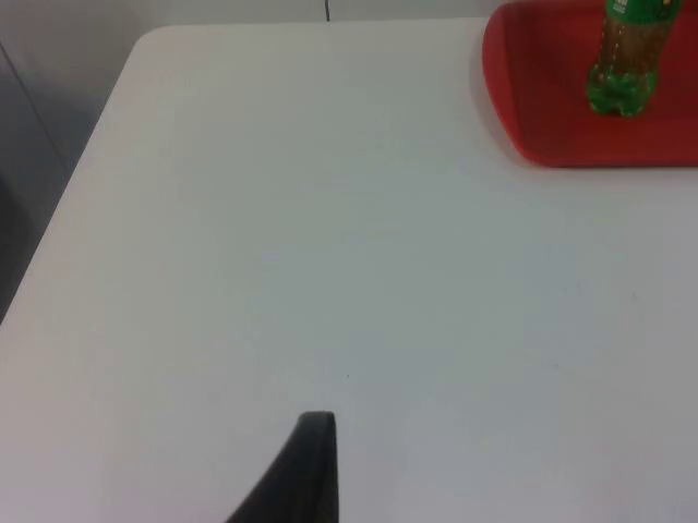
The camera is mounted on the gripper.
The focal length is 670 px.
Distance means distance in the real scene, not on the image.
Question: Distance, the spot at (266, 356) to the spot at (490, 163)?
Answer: 26.3 cm

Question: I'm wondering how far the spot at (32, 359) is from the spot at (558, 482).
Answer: 36.4 cm

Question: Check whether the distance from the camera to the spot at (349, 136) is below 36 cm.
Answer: no

